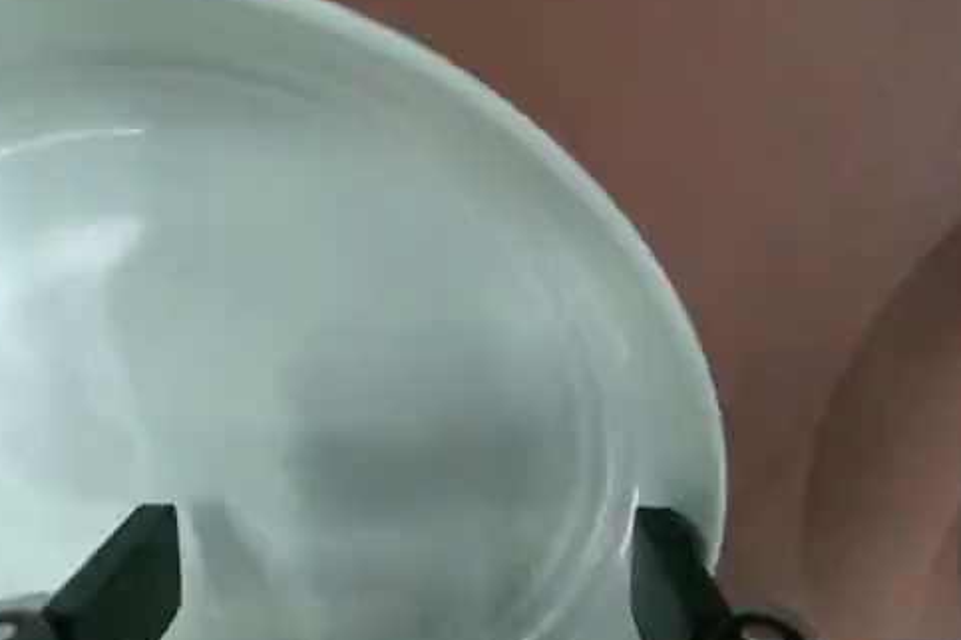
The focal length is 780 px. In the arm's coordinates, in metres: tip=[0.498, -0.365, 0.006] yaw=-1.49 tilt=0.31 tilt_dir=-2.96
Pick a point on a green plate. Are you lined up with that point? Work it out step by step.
Green plate: at (309, 235)
Spot straight below the gripper: (410, 517)
Offset right in the picture ≈ -0.016 m
Offset up in the picture ≈ 0.060 m
Picture right, in the arm's axes = (cos(yaw), sin(yaw)) = (cos(-1.49), sin(-1.49)) = (0.081, -0.997)
Picture up, in the arm's axes = (-sin(yaw), cos(yaw)) = (0.997, 0.081)
Move = offset right × picture right + offset up × picture up = -0.016 × (0.081, -0.997) + 0.060 × (0.997, 0.081) = (0.059, 0.021) m
Target = tip + move = (0.498, -0.365) + (0.059, 0.021) = (0.557, -0.344) m
Distance to move = √(0.059² + 0.021²) = 0.063 m
Lined up (within 0.02 m)? 0.063 ≥ 0.02, so no
